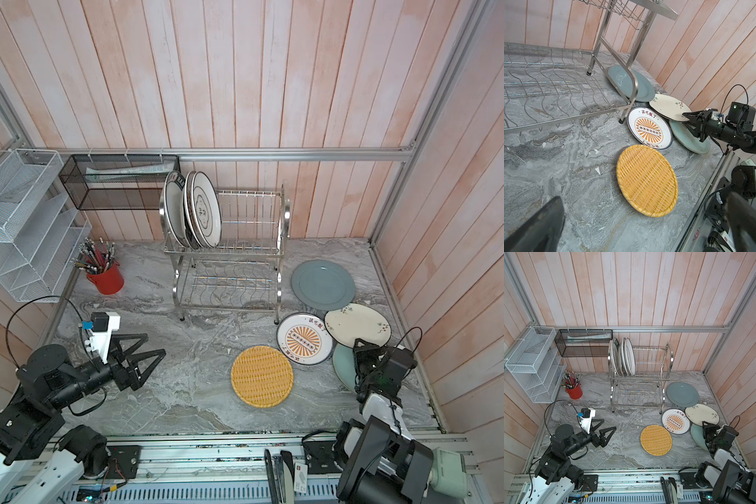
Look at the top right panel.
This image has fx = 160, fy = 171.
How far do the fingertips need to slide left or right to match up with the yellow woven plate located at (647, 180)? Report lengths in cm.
Right 1.1 centimeters

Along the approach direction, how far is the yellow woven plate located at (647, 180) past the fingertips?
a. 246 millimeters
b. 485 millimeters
a.

